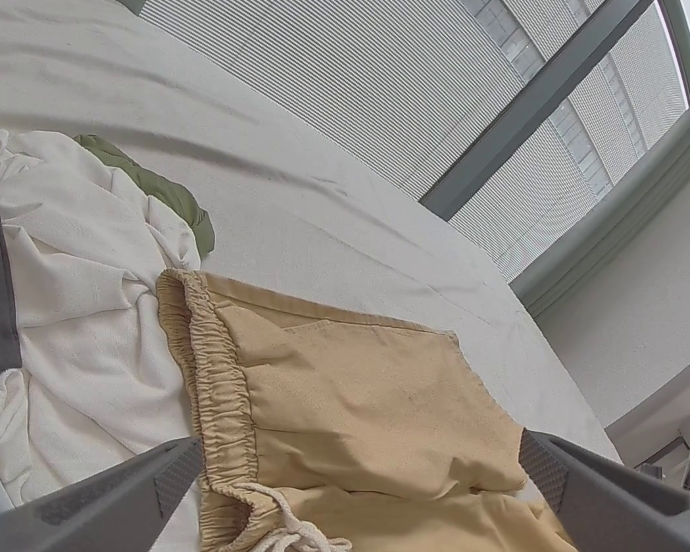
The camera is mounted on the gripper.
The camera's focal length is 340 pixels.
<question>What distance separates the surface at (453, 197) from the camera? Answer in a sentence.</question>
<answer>From the lens, the surface at (453, 197) is about 55.2 inches away.</answer>
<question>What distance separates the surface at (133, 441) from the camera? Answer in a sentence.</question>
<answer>From the lens, the surface at (133, 441) is about 5.7 inches away.</answer>
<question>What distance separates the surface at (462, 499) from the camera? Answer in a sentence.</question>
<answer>From the lens, the surface at (462, 499) is about 10.8 inches away.</answer>
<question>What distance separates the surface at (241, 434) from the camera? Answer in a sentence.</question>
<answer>From the lens, the surface at (241, 434) is about 6.8 inches away.</answer>
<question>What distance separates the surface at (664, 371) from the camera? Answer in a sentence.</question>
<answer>From the lens, the surface at (664, 371) is about 52.7 inches away.</answer>
